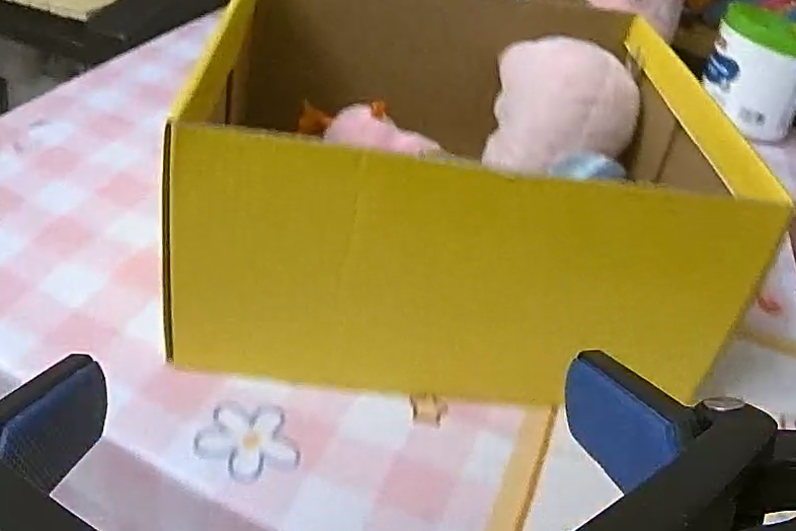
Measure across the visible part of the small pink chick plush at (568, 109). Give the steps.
Actual size: about 7.9 cm
Opposite edges: (498, 96), (637, 122)
Apparent size = sqrt((637 - 498)^2 + (122 - 96)^2) = 141 px
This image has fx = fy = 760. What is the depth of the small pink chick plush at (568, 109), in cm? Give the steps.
Depth = focal length * actual size / apparent size = 760 * 7.9 / 141 = 42.6 cm
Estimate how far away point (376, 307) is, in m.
0.29
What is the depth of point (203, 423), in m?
0.29
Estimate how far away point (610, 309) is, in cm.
28.4
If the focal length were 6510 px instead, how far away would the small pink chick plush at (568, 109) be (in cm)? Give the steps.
Depth = focal length * actual size / apparent size = 6510 * 7.9 / 141 = 364.7 cm
